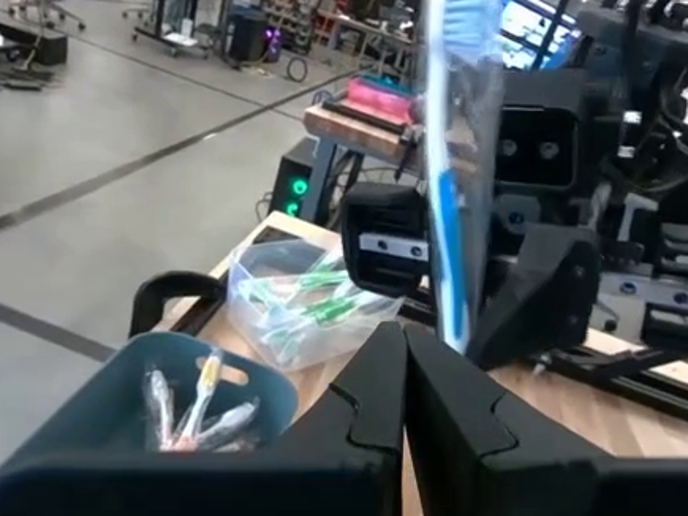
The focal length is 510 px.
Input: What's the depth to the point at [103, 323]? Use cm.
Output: about 177.5 centimetres
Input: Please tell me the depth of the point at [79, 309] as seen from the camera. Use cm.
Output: about 179.5 centimetres
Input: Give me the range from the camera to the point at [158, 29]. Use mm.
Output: about 5474 millimetres
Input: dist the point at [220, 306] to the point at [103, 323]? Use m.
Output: about 1.368 metres
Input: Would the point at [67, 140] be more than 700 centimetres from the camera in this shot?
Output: no
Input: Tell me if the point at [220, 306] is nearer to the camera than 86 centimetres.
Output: yes
